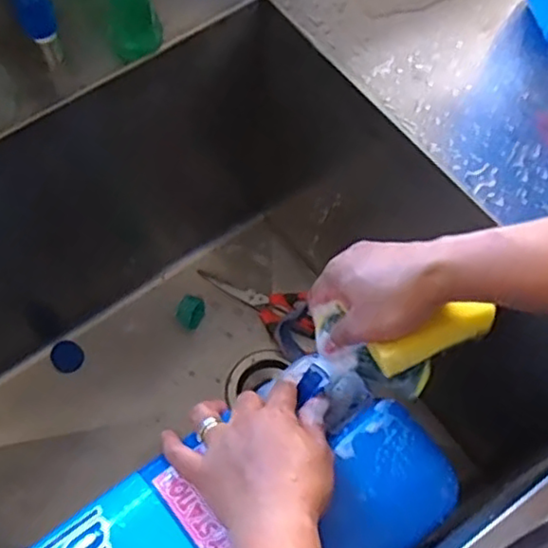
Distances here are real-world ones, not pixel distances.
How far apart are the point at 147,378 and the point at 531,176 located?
529 mm

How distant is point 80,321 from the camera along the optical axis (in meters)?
0.890

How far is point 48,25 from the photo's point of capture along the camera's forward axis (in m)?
0.534

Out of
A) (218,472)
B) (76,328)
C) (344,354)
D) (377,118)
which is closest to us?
(218,472)

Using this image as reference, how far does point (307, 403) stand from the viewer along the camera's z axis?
19.75 inches

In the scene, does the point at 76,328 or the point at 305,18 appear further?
the point at 76,328

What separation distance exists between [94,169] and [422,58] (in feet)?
1.540

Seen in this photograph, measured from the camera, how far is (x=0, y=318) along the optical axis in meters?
0.837

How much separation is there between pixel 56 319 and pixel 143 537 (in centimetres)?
49.8

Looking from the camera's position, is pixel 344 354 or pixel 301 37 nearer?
pixel 344 354

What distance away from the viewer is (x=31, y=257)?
855 mm

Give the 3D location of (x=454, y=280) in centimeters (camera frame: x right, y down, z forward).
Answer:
(11.8, 0.4, 43.8)

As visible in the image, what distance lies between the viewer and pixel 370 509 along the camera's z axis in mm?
464

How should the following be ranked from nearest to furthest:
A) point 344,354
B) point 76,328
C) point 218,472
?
point 218,472 → point 344,354 → point 76,328

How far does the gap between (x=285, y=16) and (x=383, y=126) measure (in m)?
0.145

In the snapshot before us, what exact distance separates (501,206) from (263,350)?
1.391ft

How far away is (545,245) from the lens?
15.65 inches

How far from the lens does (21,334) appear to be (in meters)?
0.853

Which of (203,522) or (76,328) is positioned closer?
(203,522)

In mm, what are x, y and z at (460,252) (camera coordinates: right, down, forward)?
(119, -14, 429)

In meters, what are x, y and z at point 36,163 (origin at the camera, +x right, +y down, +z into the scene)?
(-0.309, -0.144, 0.835)

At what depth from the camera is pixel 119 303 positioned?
883 millimetres

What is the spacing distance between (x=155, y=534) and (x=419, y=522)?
0.190m
